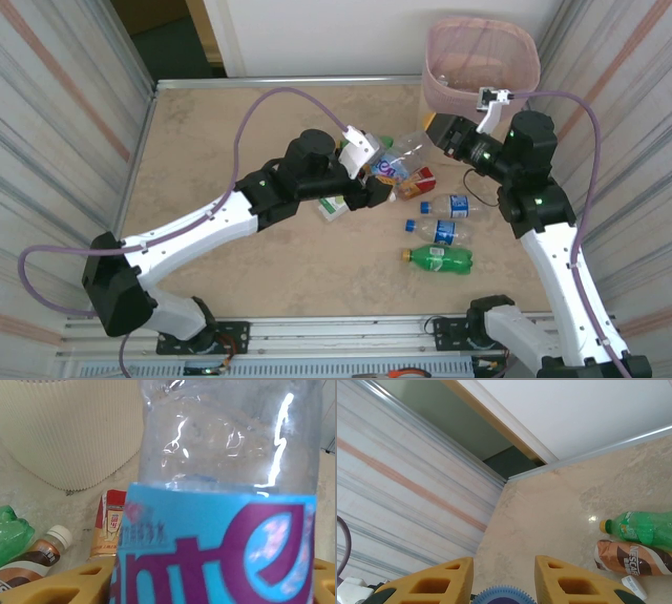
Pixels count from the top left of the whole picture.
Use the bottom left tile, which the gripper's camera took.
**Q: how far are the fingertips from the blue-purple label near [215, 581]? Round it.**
approx 4 centimeters

